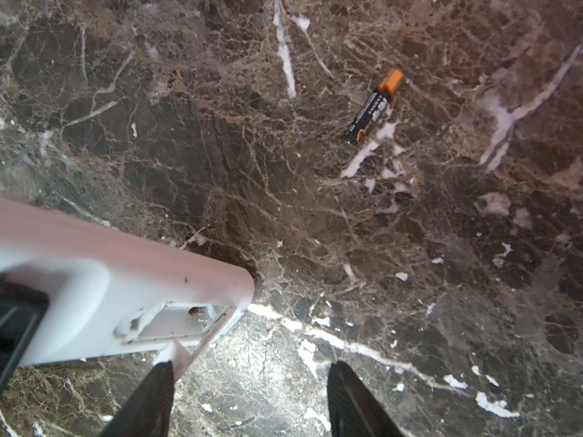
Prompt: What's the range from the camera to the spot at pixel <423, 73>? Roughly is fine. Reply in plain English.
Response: The spot at pixel <423, 73> appears at a camera distance of 17 centimetres.

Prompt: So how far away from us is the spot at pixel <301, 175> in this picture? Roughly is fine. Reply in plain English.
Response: The distance between the lens and the spot at pixel <301, 175> is 17 centimetres.

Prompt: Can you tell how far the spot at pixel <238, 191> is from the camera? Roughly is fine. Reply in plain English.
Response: From the viewpoint of this photo, the spot at pixel <238, 191> is 17 centimetres away.

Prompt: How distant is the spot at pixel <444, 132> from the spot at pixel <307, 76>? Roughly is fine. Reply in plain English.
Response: The spot at pixel <307, 76> and the spot at pixel <444, 132> sit about 8 centimetres from each other.

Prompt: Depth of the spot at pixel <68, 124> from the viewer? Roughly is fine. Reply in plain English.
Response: Looking through the camera, the spot at pixel <68, 124> is about 18 centimetres away.

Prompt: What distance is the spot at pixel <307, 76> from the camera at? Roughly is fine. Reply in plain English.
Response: The depth of the spot at pixel <307, 76> is 17 centimetres.

